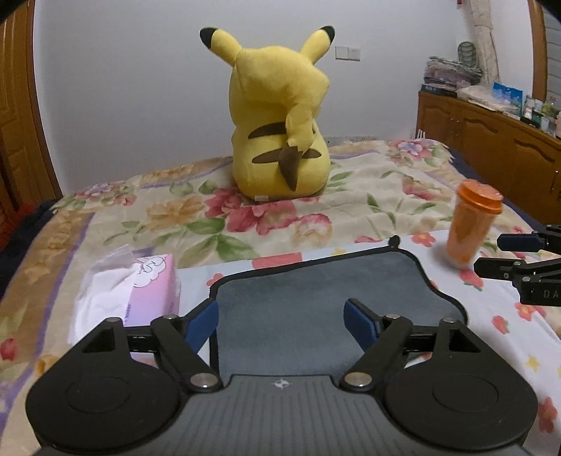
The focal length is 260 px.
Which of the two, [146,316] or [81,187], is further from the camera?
[81,187]

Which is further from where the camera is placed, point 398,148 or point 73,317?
point 398,148

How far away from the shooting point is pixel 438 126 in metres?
1.404

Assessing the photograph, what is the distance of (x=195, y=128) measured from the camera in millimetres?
1343

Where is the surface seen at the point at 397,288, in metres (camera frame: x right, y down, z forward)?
(0.151, 0.061, 0.318)

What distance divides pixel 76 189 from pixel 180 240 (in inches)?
58.97

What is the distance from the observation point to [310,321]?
0.283 meters

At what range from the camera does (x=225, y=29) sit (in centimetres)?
105.8

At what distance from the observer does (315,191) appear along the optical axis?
585 millimetres

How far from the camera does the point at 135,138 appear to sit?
4.181 ft

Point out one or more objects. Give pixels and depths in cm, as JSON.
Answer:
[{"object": "wooden cabinet", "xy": [491, 140], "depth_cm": 100.2}, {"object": "pink tissue box", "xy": [140, 290], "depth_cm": 25.6}, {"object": "big yellow plush toy", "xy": [281, 133], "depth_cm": 51.1}]

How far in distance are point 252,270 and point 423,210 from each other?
0.423m

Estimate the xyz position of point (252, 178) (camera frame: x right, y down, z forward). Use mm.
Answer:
(-66, -136, 543)

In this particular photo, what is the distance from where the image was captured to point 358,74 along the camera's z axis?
1353 mm

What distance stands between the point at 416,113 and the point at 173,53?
1666mm

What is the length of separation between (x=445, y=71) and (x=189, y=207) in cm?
175.2

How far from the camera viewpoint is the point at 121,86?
1.068 m

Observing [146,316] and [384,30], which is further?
[384,30]
